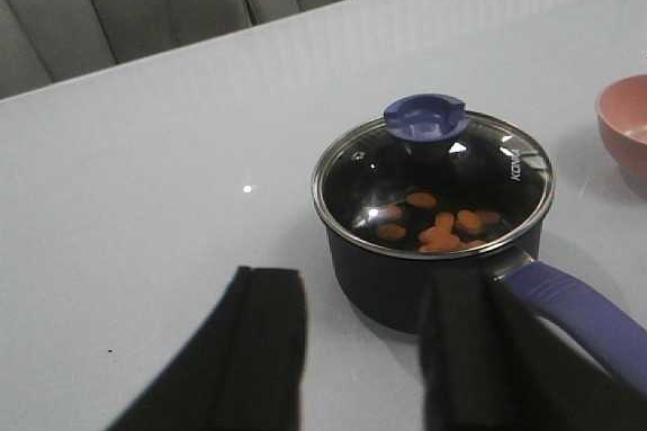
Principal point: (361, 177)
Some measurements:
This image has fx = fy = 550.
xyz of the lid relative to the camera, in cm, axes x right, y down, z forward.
(3.5, 0.4, 40.7)
